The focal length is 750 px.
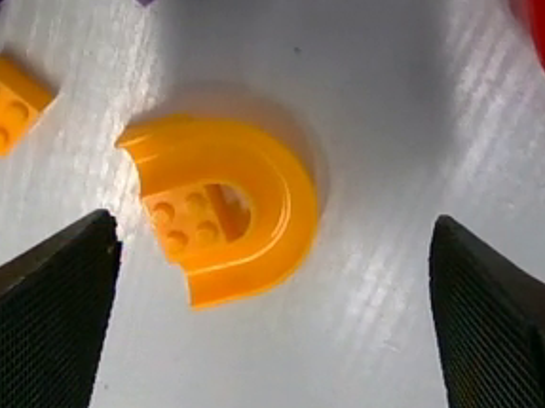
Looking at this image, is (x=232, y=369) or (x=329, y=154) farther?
(x=232, y=369)

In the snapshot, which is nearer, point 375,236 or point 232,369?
point 375,236

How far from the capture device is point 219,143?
0.17m

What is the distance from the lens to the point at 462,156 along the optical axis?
0.17 m

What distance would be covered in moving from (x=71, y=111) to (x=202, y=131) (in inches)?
1.24

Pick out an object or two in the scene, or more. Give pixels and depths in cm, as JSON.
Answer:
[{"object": "orange arch", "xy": [223, 213], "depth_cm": 17.9}]

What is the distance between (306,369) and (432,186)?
0.06 meters

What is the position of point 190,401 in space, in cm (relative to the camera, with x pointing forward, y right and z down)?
(21.5, -2.3, 5.5)

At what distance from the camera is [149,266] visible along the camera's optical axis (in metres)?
0.19

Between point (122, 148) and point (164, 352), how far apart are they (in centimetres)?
6.1

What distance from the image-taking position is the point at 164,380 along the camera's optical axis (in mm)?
212

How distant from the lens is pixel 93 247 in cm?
13.4

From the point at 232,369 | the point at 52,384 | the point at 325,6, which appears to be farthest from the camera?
the point at 232,369

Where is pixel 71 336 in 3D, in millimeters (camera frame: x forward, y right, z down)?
(124, -33, 21)

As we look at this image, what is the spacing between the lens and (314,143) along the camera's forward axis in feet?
0.57

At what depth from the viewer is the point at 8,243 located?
194 millimetres

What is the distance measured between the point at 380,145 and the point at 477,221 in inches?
1.24

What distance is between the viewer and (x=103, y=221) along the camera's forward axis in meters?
0.14
